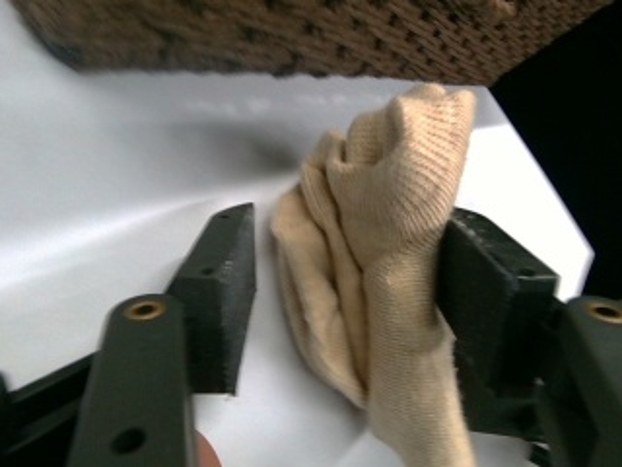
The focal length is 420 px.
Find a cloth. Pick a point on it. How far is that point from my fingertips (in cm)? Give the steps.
Where the fingertips would meet: at (340, 240), depth ~ 11.2 cm
Cloth: at (378, 195), depth ~ 8.9 cm
Forward = object depth - fingertip depth = 8.9 - 11.2 = -2.3 cm
Right of the fingertips ~ 0.6 cm
Down from the fingertips ~ -1.0 cm
Straight-line distance = sqrt(forward**2 + right**2 + down**2) = sqrt((-2.3)**2 + 0.6**2 + (-1.0)**2) = 2.6 cm
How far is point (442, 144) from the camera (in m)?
0.086
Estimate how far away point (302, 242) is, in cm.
10.1
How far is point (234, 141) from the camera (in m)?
0.131
